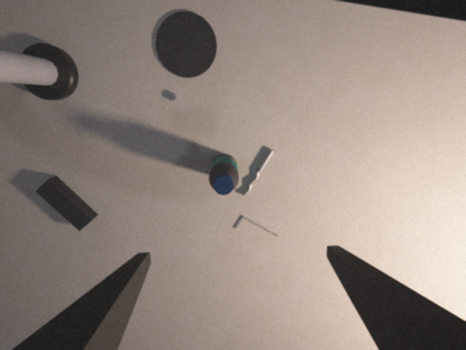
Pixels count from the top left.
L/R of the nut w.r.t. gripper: left
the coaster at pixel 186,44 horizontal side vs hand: left
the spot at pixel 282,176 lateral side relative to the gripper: right
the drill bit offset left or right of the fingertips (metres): right 0.058
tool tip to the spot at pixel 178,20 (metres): 0.449
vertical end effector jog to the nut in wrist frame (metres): up 0.084
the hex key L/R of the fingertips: right
